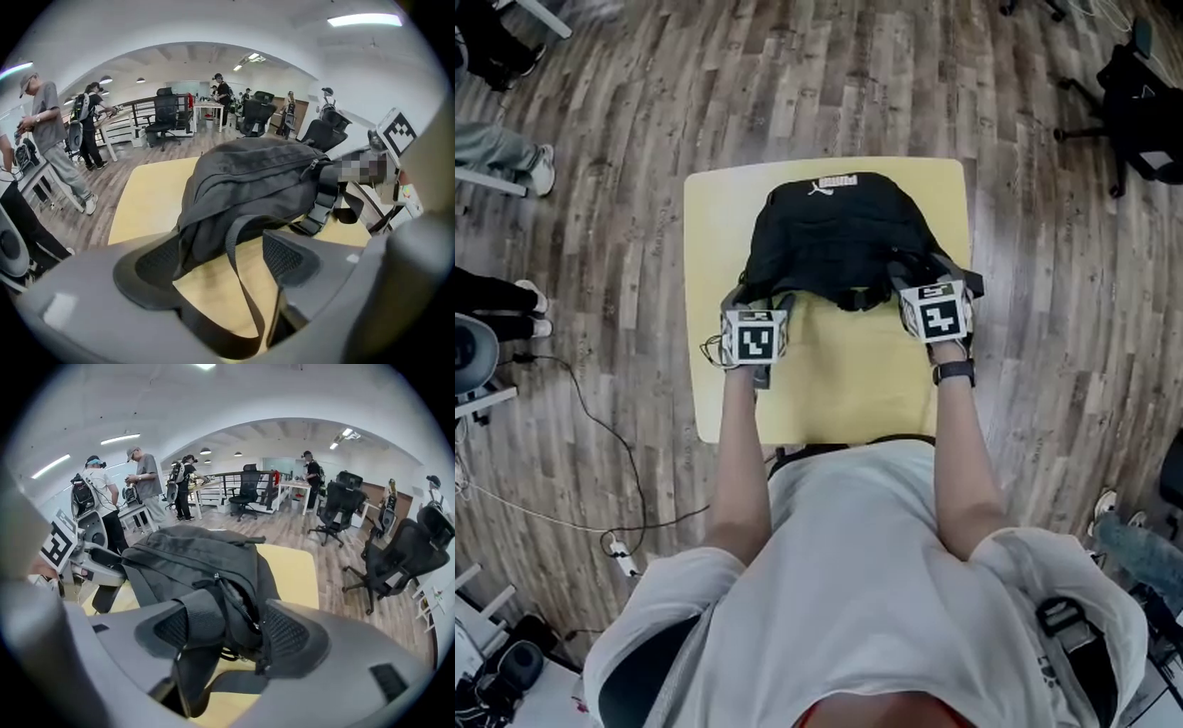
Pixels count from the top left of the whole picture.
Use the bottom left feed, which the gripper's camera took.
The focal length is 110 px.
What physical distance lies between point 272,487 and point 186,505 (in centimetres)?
204.8

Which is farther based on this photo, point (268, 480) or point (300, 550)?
point (268, 480)

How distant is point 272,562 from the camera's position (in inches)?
10.93

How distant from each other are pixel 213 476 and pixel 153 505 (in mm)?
1849

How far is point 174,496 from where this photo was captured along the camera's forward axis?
192.6cm

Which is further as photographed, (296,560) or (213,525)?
(213,525)

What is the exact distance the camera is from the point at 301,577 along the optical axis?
0.748 ft

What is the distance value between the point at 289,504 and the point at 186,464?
10.503 ft

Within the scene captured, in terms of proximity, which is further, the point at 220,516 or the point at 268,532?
the point at 220,516

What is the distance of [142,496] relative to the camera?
119.0 centimetres

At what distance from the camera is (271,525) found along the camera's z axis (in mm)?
2009

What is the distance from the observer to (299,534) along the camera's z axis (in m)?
1.709

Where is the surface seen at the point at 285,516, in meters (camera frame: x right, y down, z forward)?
(1.355, -0.757, 2.394)

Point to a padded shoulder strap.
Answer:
(194, 637)

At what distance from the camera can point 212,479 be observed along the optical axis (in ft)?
8.387

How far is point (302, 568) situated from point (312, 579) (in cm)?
3.7

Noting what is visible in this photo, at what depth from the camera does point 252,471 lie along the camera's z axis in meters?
1.988

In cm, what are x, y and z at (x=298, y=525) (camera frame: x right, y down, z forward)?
(142.1, -45.2, 198.9)
